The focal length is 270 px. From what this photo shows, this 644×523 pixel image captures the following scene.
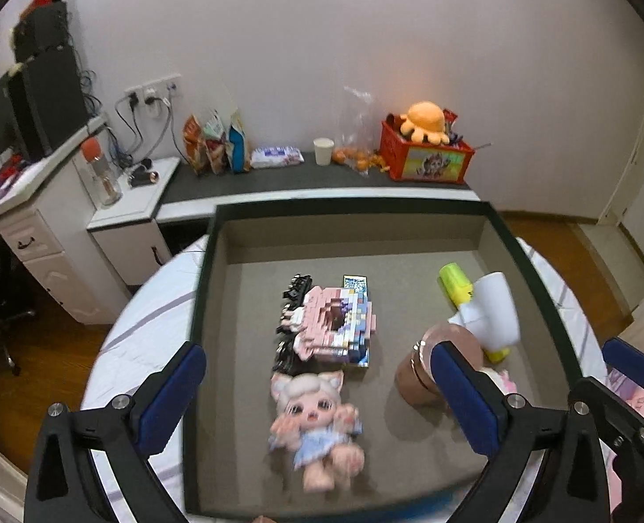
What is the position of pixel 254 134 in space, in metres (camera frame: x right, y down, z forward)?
(-0.261, -0.502, 0.964)

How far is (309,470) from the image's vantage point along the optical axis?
0.11m

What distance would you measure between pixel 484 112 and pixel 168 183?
1.40 m

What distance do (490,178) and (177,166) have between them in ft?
5.12

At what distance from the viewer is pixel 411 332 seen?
0.21 metres

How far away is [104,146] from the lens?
0.77m

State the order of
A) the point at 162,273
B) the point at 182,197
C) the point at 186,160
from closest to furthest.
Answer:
the point at 162,273 < the point at 182,197 < the point at 186,160

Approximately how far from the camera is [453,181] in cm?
97.6

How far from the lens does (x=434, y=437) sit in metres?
0.15

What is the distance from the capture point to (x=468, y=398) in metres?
0.07

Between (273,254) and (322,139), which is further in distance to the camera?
(322,139)

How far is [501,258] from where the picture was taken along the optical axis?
9.36 inches

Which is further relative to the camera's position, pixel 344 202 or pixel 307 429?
pixel 344 202

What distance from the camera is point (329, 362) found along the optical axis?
0.18 m

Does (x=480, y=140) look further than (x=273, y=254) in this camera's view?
Yes

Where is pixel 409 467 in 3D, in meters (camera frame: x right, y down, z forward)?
(0.061, 0.142, 0.141)

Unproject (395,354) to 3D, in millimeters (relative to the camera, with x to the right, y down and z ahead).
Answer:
(58, 73, 200)

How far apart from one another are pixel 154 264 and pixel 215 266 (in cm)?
87.9

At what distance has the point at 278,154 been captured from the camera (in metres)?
0.98

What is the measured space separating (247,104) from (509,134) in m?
1.26

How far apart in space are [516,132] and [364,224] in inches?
55.35

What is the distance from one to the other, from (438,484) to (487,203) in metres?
0.27

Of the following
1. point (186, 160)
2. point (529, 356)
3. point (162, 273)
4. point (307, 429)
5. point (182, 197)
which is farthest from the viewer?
point (186, 160)
